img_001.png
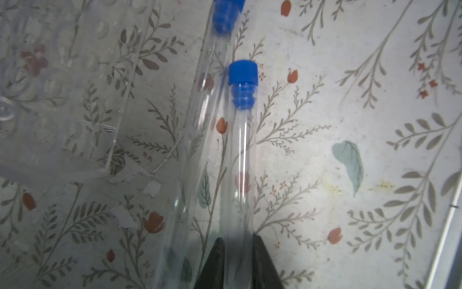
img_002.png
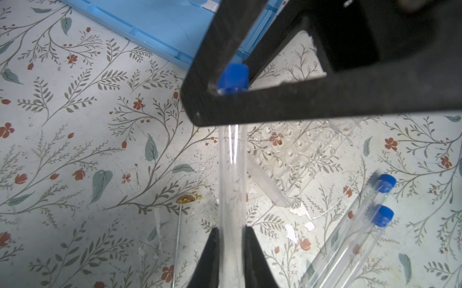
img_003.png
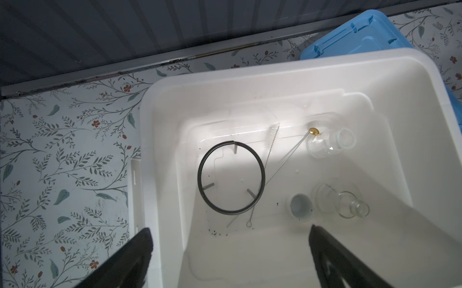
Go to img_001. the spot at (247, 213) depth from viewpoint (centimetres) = 10
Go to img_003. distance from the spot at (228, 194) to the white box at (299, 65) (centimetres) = 24
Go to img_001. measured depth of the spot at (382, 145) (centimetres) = 9
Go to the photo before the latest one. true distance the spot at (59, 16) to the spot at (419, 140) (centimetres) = 54
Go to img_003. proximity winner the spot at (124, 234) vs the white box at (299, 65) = white box at (299, 65)
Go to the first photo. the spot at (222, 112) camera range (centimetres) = 10
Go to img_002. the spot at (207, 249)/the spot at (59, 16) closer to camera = spot at (207, 249)
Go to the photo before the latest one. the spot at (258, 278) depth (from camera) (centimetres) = 6
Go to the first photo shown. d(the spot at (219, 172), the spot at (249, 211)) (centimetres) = 3
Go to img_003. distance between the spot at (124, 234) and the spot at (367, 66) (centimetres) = 44
